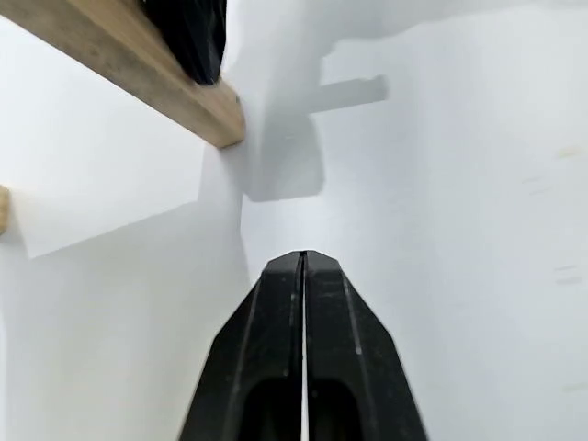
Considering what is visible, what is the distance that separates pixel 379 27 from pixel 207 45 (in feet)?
0.353

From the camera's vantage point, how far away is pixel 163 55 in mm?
113

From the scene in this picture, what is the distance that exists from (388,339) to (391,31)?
17.9 centimetres

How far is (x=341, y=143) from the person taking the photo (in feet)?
0.490

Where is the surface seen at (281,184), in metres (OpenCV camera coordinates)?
(-0.010, -0.030, 0.151)

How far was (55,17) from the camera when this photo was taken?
8.2 cm

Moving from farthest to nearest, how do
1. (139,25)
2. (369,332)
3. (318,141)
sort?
(318,141) → (139,25) → (369,332)

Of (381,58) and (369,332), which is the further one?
(381,58)

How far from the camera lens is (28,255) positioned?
181mm

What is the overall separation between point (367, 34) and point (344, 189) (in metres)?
0.101

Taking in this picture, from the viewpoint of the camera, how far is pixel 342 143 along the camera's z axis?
5.87 inches

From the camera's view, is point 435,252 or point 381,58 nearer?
point 435,252

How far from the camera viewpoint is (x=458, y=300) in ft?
0.375

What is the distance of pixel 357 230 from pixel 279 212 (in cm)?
4.2

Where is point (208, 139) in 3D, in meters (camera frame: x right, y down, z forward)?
(-0.052, -0.057, 0.157)

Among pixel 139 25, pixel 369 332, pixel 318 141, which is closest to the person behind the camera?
pixel 369 332

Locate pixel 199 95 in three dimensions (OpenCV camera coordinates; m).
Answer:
(-0.047, -0.069, 0.132)

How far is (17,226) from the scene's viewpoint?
192 mm

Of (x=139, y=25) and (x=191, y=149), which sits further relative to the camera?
(x=191, y=149)

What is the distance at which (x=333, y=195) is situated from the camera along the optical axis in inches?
5.58

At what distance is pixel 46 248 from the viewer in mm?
179

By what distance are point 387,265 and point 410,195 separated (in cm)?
3.6

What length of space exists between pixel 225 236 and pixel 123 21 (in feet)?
0.310
